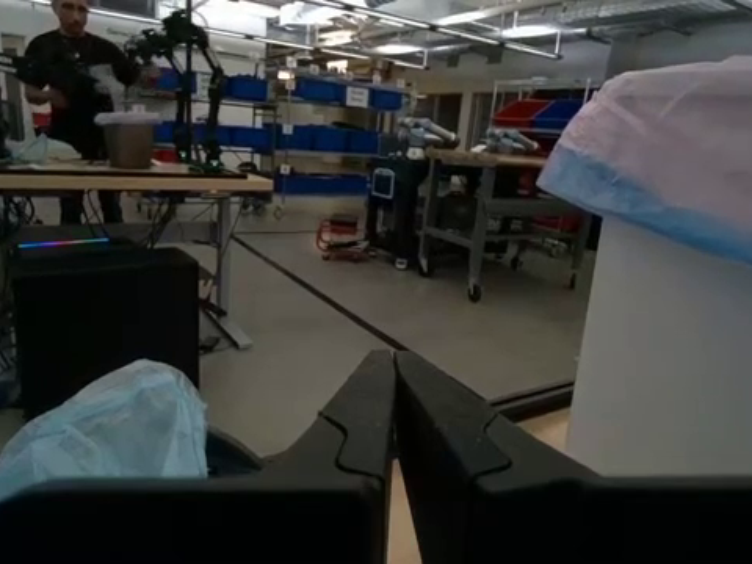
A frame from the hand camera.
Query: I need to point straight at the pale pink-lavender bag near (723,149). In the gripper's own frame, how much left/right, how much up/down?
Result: Right by 15.2 centimeters, then up by 3.7 centimeters.
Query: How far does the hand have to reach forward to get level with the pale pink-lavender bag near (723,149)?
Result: Around 13.1 centimeters.
